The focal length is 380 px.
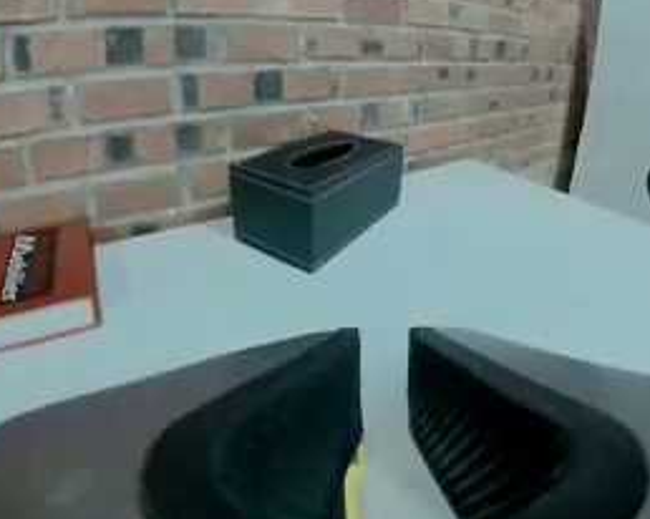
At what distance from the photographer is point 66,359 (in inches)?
11.87

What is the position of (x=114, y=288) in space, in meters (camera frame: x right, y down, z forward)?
(-0.213, 0.037, 0.380)

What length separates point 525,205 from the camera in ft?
1.74

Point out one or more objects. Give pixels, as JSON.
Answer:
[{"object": "knife", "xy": [353, 505]}]

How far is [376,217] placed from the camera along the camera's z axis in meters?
0.49

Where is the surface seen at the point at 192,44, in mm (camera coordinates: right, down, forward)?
(-163, -241, 388)

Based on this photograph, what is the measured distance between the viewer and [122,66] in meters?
0.36

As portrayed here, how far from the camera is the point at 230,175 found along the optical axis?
412 mm

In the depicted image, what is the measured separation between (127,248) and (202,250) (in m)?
0.09

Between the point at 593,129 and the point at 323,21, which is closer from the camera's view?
the point at 323,21

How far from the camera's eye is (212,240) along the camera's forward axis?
0.46 meters

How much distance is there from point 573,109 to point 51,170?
4.139 ft

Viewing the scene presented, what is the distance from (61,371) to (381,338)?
262mm

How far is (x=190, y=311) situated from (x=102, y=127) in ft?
0.75

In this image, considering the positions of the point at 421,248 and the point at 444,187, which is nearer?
the point at 421,248

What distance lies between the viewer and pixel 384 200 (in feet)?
1.61

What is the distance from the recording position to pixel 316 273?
1.349 feet

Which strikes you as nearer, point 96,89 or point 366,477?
point 366,477
